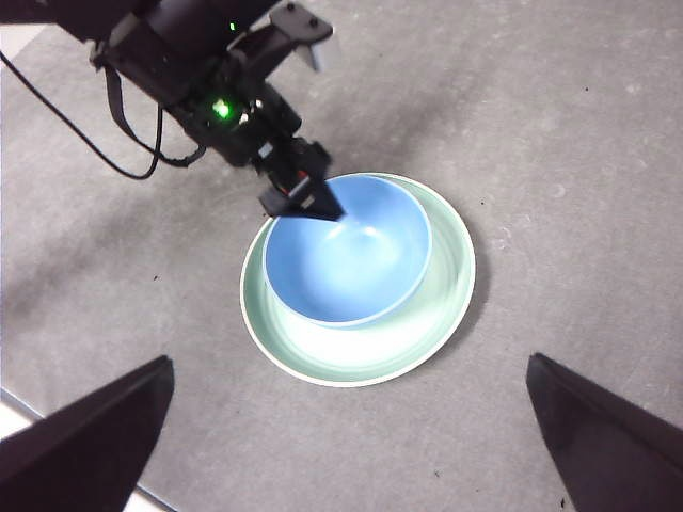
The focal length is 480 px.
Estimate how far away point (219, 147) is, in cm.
32.1
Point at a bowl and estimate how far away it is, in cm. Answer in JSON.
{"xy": [347, 271], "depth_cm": 42.7}
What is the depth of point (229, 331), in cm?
42.6
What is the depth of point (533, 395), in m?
0.119
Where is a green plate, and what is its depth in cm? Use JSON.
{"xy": [366, 354], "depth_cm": 38.9}
